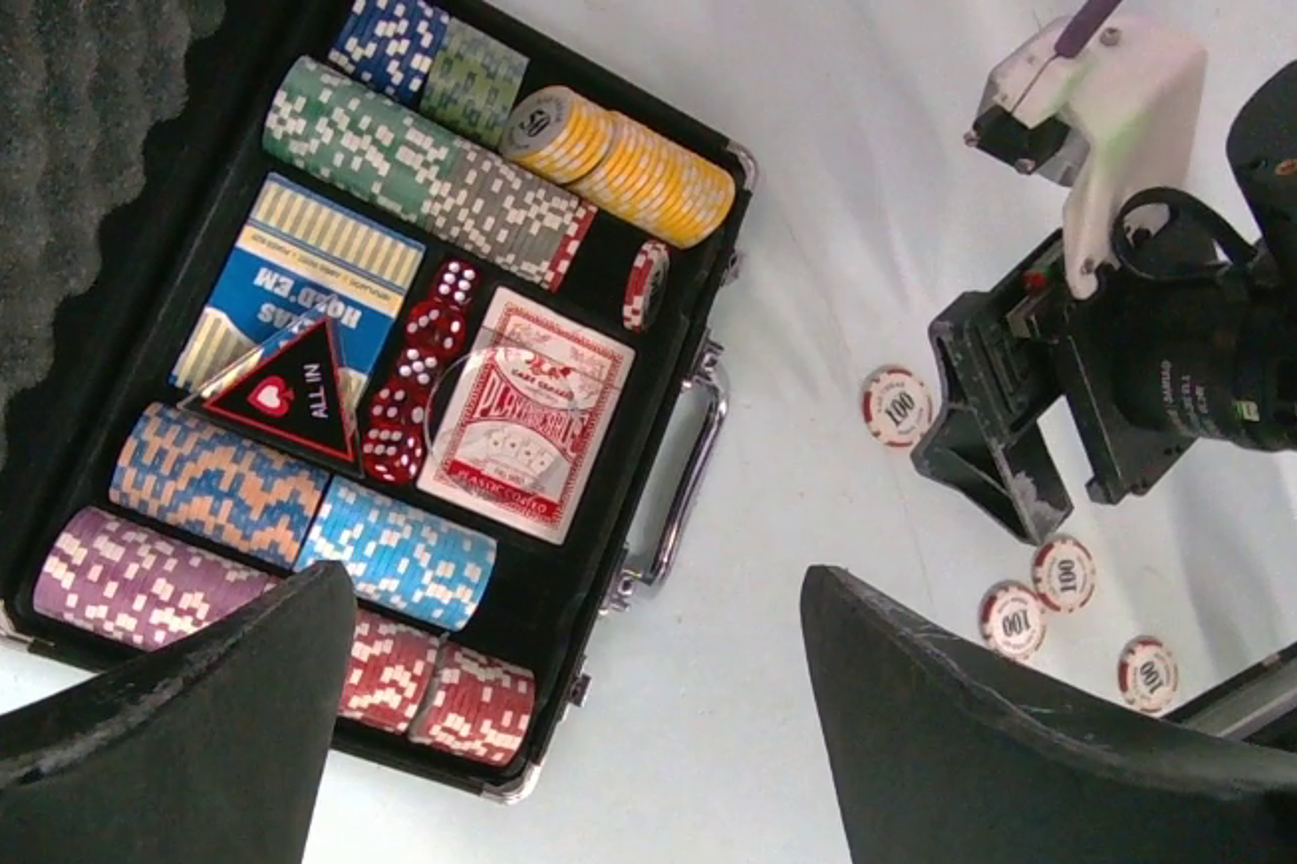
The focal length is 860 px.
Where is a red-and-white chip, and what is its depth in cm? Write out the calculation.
Pixel: (473, 720)
Opposite edges: (461, 755), (494, 659)
Apparent span = sqrt((494 - 461)**2 + (755 - 659)**2) = 102 px
Real span ~ 3.7 cm
Distance from the camera = focal length * real span / apparent span = 860 * 3.7 / 102 = 31.2 cm
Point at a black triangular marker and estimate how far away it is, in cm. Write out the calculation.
Pixel: (281, 402)
Opposite edges: (224, 418), (338, 393)
Apparent span = sqrt((338 - 224)**2 + (418 - 393)**2) = 117 px
Real span ~ 4.2 cm
Distance from the camera = focal length * real span / apparent span = 860 * 4.2 / 117 = 30.9 cm
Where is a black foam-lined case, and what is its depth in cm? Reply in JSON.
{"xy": [122, 326], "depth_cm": 29.8}
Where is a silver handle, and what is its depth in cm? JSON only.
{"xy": [708, 378], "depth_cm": 38.5}
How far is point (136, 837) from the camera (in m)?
0.08
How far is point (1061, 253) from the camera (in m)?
0.27
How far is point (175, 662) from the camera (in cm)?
9.7
